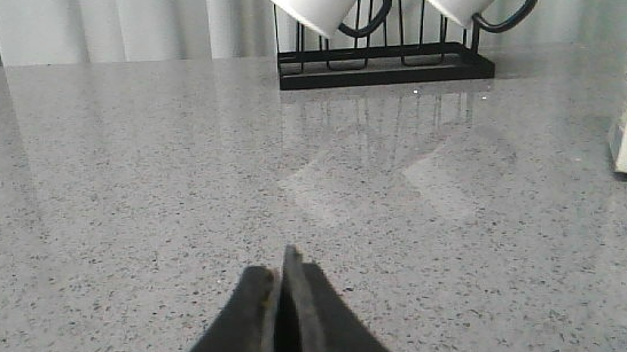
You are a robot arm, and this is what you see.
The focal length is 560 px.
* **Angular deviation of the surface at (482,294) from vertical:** 90 deg
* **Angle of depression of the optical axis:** 24 deg
